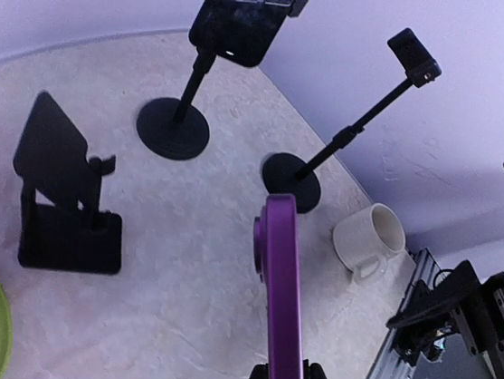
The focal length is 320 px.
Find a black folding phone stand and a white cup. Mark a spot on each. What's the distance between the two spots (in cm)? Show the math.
Black folding phone stand: at (67, 236), depth ≈ 28.3 cm
White cup: at (368, 238), depth ≈ 47.9 cm
Difference in the image plane ≈ 35.7 cm
Depth difference = 47.9 - 28.3 = 19.6 cm
Distance = √(difference in the image plane² + depth difference²) = √(35.7² + 19.6²) = 40.7 cm
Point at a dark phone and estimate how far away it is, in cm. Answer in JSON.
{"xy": [238, 31], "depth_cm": 24.2}
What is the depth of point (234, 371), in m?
0.33
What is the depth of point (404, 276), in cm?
62.3
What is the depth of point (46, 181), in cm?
16.2
